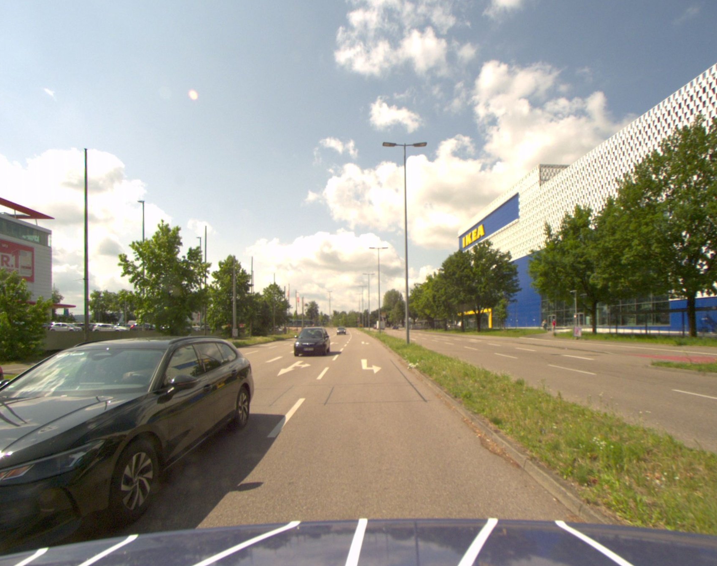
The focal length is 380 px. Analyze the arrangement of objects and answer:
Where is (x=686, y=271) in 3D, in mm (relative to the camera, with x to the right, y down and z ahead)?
(23786, -754, 27793)

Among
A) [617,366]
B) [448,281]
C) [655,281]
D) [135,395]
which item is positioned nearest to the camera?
[135,395]

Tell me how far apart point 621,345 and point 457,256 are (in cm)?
4082

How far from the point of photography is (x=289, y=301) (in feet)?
250

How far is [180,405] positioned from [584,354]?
76.2ft

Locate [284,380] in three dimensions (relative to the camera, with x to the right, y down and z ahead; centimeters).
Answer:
(-233, 310, 1187)

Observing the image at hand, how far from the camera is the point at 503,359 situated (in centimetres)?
1787

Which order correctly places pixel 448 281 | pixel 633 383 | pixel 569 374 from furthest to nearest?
1. pixel 448 281
2. pixel 569 374
3. pixel 633 383

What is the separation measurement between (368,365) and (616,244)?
25440 millimetres

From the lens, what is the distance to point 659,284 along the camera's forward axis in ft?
94.9

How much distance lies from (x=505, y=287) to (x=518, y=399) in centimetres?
5717

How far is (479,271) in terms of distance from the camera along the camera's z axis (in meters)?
61.1

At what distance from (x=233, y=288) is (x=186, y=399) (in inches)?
1796

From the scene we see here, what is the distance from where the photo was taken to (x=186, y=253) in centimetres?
3219

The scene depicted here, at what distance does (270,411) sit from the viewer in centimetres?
759

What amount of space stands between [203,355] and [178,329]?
2904 centimetres

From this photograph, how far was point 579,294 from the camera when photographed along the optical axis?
39.1 m

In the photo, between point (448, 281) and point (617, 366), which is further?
point (448, 281)

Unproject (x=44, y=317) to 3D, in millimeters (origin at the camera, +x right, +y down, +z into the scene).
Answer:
(-15053, 1730, 18568)

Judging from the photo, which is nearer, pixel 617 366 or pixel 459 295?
pixel 617 366

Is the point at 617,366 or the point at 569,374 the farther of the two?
the point at 617,366

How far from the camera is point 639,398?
319 inches

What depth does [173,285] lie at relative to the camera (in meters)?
32.2
